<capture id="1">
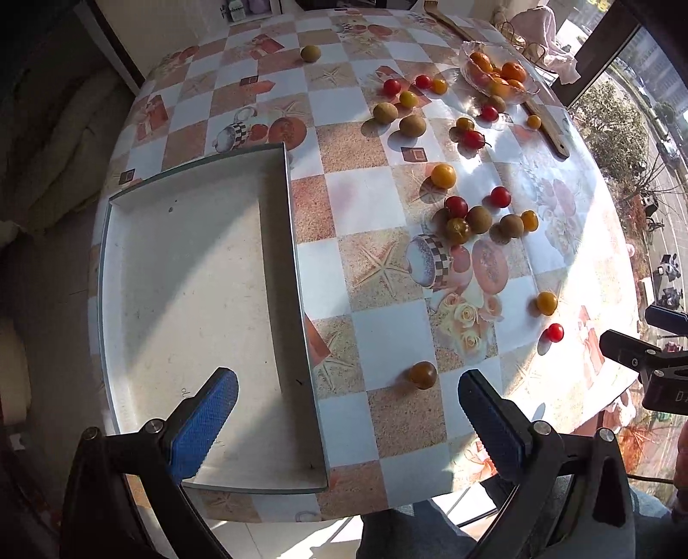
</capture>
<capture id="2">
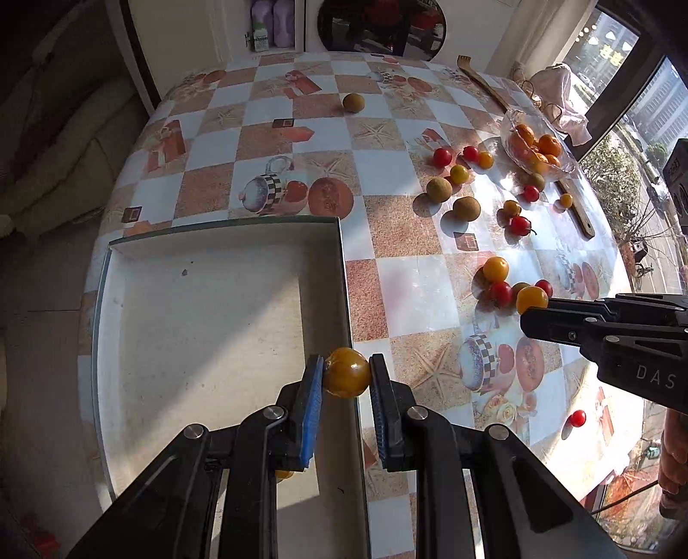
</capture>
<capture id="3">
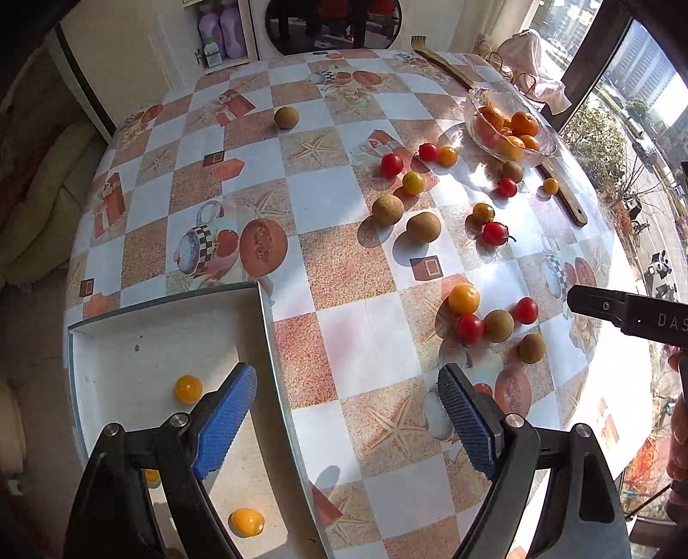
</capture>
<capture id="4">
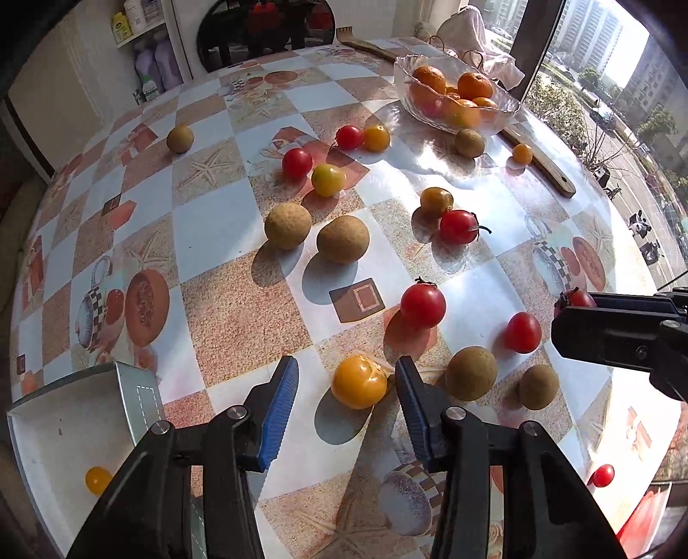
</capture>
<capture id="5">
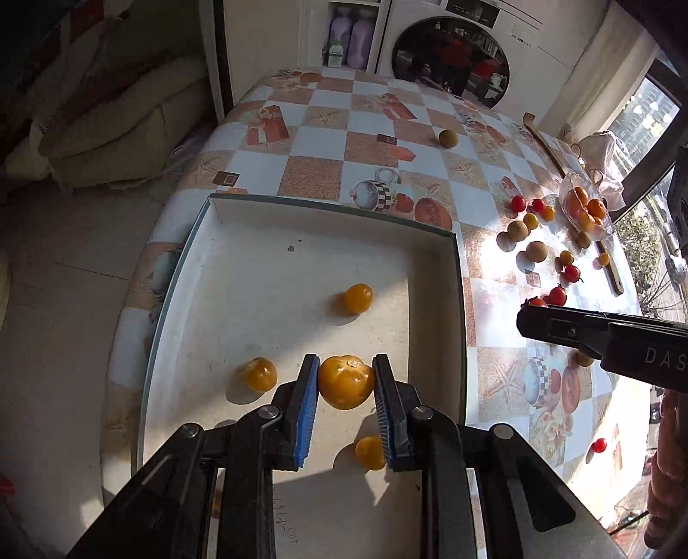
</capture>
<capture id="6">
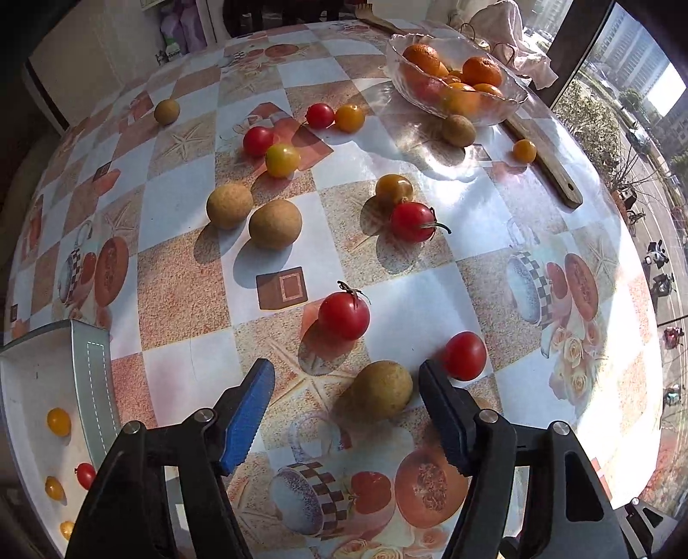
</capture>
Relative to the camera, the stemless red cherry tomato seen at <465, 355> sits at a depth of 11.0 centimetres.
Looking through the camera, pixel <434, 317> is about 13.2 centimetres away.
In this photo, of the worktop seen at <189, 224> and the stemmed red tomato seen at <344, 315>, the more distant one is the worktop.
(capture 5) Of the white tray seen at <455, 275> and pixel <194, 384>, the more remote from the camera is the white tray seen at <455, 275>.
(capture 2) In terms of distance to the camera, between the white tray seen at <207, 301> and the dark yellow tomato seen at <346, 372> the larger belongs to the white tray.
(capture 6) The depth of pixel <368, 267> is 13.8 centimetres.
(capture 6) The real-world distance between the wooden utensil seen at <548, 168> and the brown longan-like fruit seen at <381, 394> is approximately 22.9 centimetres.
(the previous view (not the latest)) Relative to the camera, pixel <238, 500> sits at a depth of 4.3 centimetres.
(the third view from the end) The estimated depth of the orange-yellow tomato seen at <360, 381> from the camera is 10.5 centimetres.
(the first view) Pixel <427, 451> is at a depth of 20.0 centimetres.
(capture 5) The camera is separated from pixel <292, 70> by 36.5 centimetres.
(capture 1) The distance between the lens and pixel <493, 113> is 23.5 centimetres.
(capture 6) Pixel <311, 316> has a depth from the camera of 13.0 centimetres.
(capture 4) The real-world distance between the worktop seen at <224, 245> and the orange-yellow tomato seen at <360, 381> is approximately 11.4 centimetres.
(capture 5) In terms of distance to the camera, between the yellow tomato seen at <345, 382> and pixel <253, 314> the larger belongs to pixel <253, 314>.
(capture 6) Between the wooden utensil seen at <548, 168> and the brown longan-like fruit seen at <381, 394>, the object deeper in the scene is the wooden utensil.
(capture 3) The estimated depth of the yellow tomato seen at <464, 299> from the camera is 18.2 centimetres.
